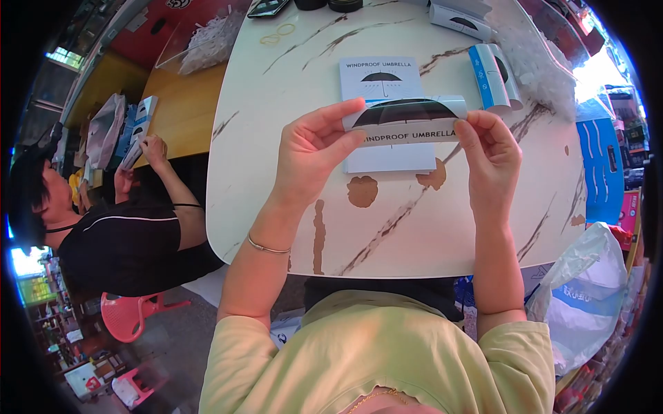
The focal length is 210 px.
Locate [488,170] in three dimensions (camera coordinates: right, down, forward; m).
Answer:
(0.140, -0.034, 0.153)

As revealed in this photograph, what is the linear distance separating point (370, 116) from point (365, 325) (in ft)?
0.763

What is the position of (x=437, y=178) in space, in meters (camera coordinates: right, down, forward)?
(0.144, -0.041, 0.267)

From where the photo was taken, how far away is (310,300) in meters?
0.463

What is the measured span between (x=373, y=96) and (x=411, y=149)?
9.4cm

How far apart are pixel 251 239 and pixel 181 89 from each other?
0.693 metres

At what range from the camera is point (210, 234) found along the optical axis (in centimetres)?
31.2

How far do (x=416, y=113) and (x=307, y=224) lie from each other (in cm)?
19.7

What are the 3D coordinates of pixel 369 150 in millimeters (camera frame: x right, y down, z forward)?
(46, -75, 265)

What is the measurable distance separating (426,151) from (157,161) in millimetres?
640

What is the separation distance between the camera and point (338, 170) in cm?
28.3

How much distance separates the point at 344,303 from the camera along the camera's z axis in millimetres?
360

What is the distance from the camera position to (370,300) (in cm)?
34.7

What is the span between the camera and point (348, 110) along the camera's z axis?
18.3 cm

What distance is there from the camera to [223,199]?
0.306 metres

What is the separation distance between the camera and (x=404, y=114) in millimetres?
173

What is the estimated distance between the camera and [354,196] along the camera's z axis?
281 millimetres
